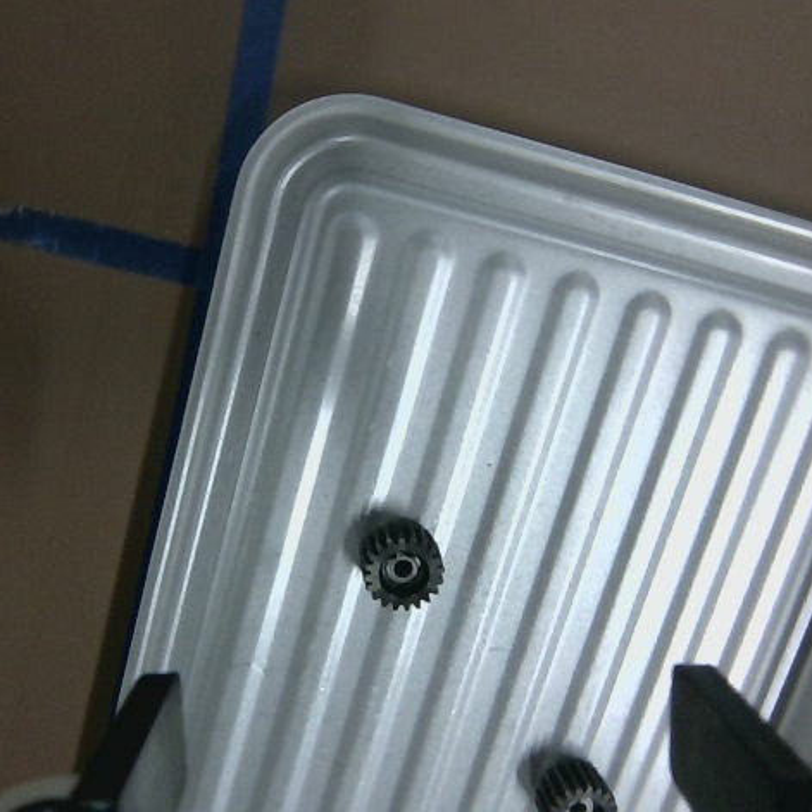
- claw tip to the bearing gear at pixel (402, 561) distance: 5.0 cm
